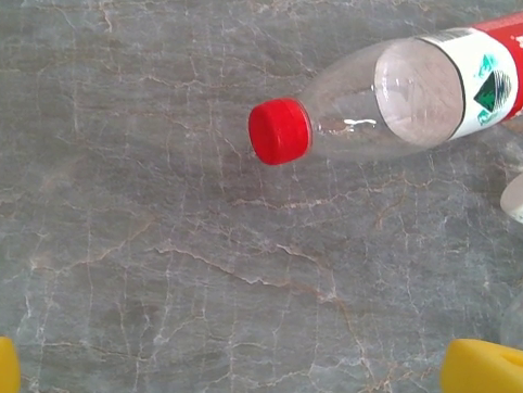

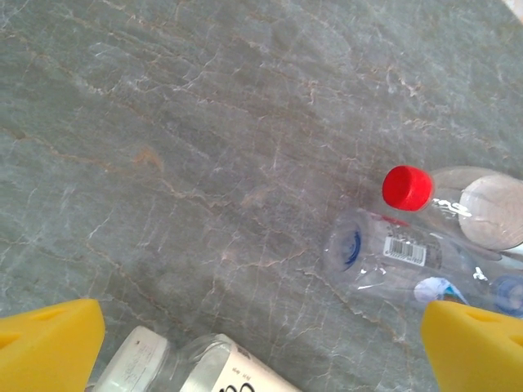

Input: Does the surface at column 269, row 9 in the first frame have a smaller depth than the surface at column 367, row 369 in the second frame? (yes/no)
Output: no
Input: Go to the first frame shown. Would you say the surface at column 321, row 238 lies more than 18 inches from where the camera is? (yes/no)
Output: no
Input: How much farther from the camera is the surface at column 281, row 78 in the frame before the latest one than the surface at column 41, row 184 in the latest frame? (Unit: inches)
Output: 3.3
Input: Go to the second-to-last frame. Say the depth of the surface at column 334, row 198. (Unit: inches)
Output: 10.0
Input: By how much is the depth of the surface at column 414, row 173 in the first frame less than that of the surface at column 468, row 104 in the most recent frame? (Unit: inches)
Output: 1.9
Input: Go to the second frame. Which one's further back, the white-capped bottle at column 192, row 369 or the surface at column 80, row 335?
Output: white-capped bottle at column 192, row 369
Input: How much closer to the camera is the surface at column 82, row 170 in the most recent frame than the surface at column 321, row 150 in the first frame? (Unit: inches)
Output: 1.2
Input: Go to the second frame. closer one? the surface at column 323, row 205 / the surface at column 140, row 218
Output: surface at column 140, row 218
